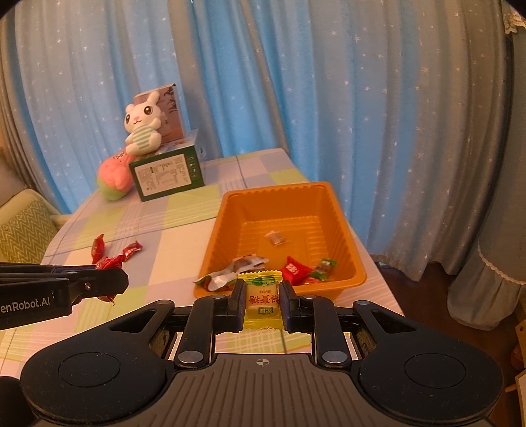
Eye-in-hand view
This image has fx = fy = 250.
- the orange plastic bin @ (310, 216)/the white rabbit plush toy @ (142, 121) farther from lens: The white rabbit plush toy.
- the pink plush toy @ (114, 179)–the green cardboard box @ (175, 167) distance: 22.0 cm.
